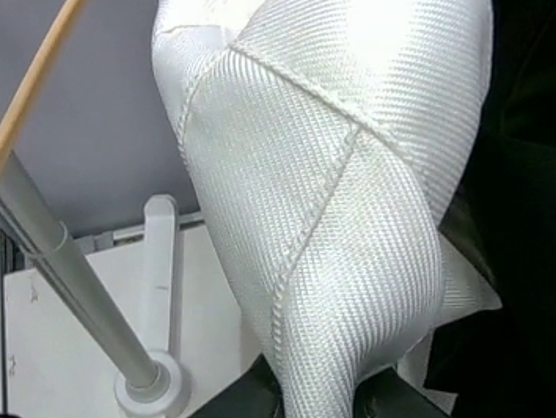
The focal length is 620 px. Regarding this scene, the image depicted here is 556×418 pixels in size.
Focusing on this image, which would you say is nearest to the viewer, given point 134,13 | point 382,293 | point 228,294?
point 382,293

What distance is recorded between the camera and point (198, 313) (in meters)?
0.57

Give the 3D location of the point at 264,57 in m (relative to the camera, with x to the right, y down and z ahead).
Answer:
(-0.002, -0.024, 0.099)

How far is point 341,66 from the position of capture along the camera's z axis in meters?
0.09

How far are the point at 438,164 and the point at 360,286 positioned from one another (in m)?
0.03

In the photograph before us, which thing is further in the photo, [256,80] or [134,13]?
[134,13]

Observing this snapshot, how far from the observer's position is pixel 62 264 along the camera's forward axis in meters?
0.33

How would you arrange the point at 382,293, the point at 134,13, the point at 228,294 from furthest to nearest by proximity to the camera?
the point at 228,294
the point at 134,13
the point at 382,293

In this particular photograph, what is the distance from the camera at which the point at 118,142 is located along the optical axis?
57.0 cm

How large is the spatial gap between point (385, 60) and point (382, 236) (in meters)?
0.03

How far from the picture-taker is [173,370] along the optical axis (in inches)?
20.10

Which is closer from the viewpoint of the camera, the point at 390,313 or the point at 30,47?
the point at 390,313

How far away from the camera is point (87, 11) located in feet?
1.51

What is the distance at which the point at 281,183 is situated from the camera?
0.310 ft

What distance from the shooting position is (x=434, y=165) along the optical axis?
3.90 inches

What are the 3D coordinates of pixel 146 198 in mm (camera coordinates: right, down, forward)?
(-131, -9, 640)

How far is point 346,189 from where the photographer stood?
9.1 centimetres

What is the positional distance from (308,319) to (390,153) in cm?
2.7

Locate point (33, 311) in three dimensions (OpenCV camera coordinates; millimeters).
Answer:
(-224, 96, 582)

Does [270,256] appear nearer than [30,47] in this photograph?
Yes

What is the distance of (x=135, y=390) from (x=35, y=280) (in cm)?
17.6
